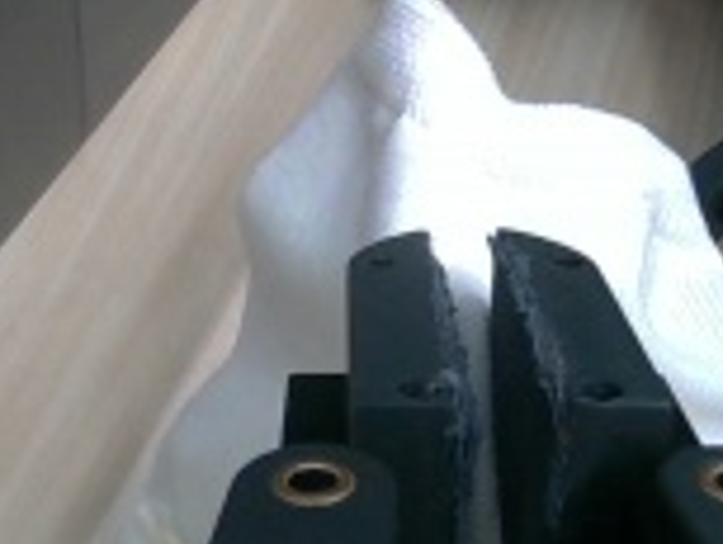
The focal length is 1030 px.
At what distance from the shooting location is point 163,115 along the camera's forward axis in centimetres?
23.0

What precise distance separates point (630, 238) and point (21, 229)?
0.136m

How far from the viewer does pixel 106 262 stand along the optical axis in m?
0.207

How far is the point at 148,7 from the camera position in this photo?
22.2cm

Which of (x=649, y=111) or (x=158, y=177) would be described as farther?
(x=649, y=111)

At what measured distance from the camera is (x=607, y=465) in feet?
0.251

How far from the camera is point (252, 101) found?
23.6 centimetres

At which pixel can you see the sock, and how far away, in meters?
[437,149], 0.117 meters

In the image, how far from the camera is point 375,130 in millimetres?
121

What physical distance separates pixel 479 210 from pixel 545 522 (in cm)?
4.4

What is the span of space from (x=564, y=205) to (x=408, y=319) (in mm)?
36

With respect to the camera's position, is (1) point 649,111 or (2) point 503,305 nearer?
(2) point 503,305

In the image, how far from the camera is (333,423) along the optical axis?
0.086 m

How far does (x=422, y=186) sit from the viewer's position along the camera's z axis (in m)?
0.114

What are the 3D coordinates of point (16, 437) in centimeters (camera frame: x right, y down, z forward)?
(-6.2, 2.9, 18.5)

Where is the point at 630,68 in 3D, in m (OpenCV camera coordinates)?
(0.069, -0.052, 0.259)

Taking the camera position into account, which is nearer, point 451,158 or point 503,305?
point 503,305

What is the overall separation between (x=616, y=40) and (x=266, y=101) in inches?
3.72
